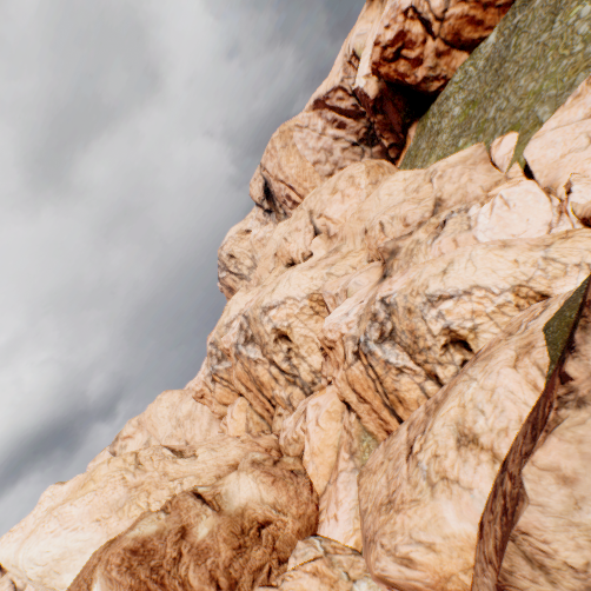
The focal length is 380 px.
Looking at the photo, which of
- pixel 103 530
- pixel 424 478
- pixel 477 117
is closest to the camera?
pixel 424 478

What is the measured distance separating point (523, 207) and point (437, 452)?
21741 millimetres

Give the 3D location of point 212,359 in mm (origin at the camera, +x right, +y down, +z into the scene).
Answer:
(-13926, 10888, 62435)

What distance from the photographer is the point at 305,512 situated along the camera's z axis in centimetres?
2683

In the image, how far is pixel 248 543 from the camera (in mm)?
22993

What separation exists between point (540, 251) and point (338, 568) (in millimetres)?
21255

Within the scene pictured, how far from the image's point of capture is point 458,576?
4416 mm

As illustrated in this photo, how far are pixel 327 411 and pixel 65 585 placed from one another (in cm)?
2379

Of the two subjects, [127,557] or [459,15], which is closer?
[127,557]

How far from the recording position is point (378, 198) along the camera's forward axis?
147 ft

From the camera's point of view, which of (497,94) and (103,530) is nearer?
(103,530)

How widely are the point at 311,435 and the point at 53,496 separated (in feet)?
80.7

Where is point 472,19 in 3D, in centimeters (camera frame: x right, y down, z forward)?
(1967, -3053, 4395)

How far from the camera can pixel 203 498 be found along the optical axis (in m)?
25.1

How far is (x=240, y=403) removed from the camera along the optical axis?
59.8m

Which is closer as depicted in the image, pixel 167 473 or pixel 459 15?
pixel 167 473

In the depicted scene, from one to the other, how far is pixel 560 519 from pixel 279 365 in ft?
140

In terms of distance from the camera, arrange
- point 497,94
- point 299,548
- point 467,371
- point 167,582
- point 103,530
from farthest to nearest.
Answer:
point 497,94 → point 103,530 → point 299,548 → point 167,582 → point 467,371

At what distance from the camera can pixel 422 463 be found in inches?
207

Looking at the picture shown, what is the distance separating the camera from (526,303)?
1885 centimetres

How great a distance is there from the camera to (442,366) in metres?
20.0

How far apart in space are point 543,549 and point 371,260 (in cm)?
3857

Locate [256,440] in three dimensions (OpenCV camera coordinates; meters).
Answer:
(-3.88, 14.35, 36.20)
